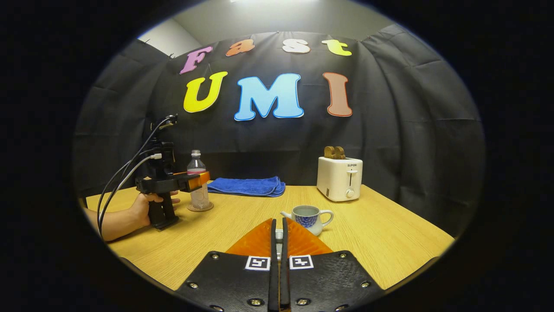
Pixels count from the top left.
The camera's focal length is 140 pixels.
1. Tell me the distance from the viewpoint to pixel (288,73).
59.7 cm.
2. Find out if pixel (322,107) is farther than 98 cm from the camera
No.
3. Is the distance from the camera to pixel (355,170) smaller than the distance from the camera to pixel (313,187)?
Yes.
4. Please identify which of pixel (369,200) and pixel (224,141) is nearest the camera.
Pixel (369,200).
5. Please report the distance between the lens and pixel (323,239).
22.7 cm.
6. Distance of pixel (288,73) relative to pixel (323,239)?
78.9 cm.
